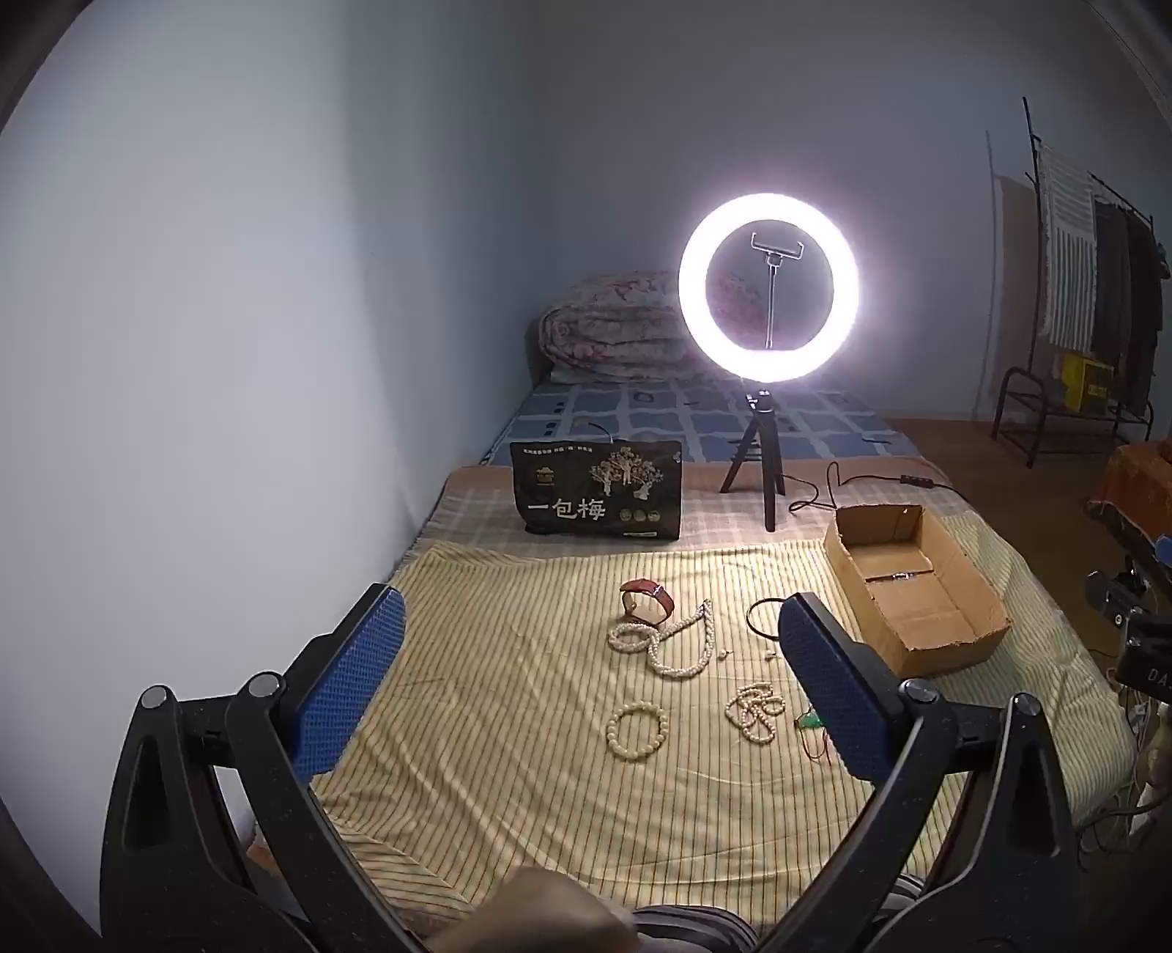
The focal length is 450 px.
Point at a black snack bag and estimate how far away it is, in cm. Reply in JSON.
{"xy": [598, 488], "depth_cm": 63.1}
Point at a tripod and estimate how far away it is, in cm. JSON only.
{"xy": [768, 289], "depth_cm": 55.7}
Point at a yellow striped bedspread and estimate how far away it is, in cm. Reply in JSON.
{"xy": [512, 807], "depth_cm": 30.0}
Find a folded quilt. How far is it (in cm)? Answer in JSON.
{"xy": [615, 326], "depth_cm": 133.9}
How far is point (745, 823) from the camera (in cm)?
26.5
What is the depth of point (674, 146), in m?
1.453
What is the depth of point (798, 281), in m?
0.534
